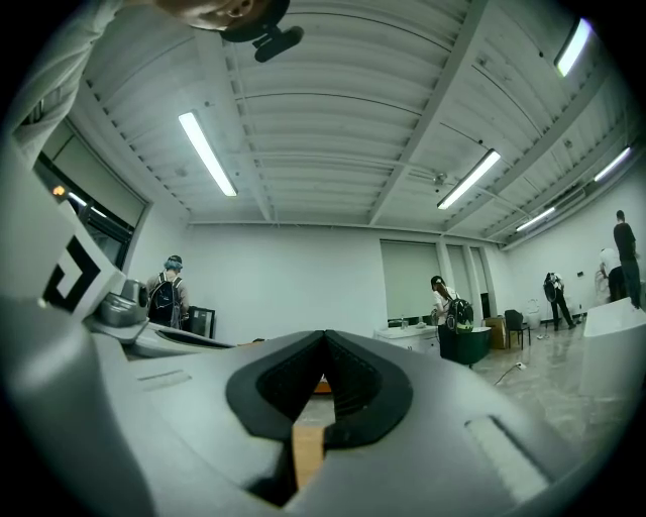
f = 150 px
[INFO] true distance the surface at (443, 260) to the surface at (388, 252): 1.33 m
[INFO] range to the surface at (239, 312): 2.24 m
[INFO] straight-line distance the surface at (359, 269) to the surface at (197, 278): 3.04 m
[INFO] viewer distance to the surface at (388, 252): 2.90 m
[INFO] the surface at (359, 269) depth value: 2.64 m
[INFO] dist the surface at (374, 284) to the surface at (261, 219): 2.33 m
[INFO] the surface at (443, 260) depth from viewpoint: 2.82 m
